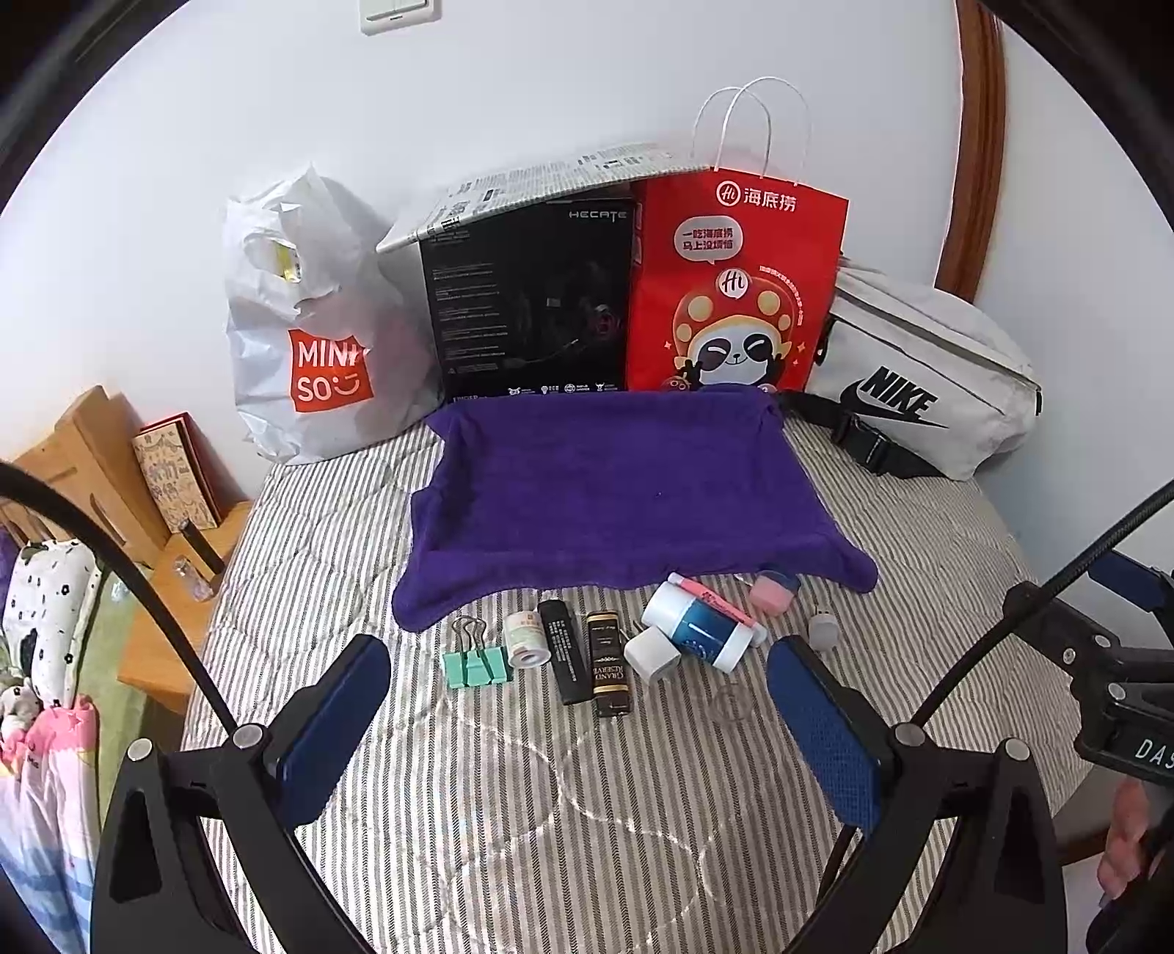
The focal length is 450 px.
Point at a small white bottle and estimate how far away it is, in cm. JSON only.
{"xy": [527, 638], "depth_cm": 28.9}
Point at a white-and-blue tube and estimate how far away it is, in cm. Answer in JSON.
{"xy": [700, 632], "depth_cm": 28.6}
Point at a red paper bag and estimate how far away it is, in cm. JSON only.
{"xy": [732, 286], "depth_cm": 41.0}
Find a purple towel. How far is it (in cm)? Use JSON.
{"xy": [617, 491], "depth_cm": 41.1}
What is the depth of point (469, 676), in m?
0.290
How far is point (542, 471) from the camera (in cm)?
43.1
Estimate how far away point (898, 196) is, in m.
0.395
